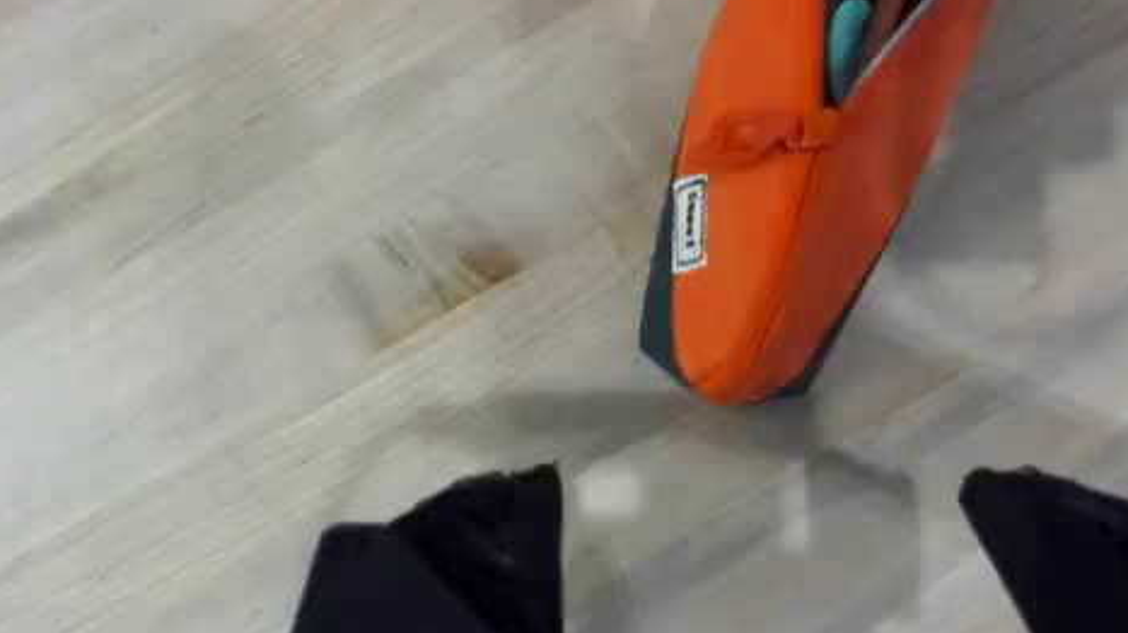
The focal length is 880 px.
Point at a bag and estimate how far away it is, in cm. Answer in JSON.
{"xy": [803, 187], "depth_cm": 29.7}
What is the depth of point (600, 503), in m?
0.383
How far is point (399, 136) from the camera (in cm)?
39.4
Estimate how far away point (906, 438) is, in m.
0.384
